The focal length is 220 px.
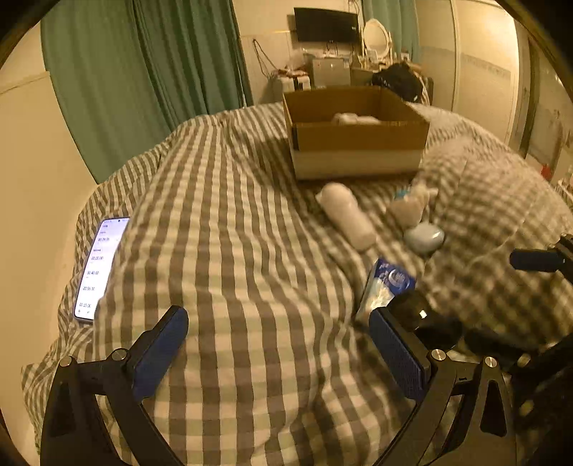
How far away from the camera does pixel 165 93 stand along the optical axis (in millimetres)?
1571

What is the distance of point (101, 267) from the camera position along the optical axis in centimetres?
21.9

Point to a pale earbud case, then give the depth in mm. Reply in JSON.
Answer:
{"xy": [424, 237], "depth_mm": 227}

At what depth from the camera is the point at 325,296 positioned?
19.4 cm

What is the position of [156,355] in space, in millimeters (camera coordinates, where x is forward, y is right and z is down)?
(73, -50, 46)

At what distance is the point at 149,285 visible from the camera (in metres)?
0.128

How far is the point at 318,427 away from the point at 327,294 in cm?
11.9

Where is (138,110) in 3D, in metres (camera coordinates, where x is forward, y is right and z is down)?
(1.104, -0.987, -0.950)

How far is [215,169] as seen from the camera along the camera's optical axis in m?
0.266

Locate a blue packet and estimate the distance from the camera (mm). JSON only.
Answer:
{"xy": [387, 283], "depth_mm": 184}

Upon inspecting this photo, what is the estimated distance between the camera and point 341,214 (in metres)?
0.261

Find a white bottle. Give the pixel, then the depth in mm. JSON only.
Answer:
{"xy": [346, 213], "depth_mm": 258}

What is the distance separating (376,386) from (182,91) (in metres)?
2.490

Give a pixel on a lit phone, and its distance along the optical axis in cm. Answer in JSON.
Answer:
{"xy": [99, 267], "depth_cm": 21.8}

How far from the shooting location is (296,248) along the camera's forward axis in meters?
0.238

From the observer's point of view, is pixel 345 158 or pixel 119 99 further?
pixel 119 99

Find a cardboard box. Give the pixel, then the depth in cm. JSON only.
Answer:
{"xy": [355, 138], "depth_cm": 26.0}

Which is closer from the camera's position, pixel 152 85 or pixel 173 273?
pixel 173 273

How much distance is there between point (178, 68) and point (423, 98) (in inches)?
87.10

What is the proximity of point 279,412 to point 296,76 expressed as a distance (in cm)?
210.9

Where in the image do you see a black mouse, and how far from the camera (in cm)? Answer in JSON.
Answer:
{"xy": [423, 317], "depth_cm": 14.4}

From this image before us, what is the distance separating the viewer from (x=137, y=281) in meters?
0.128
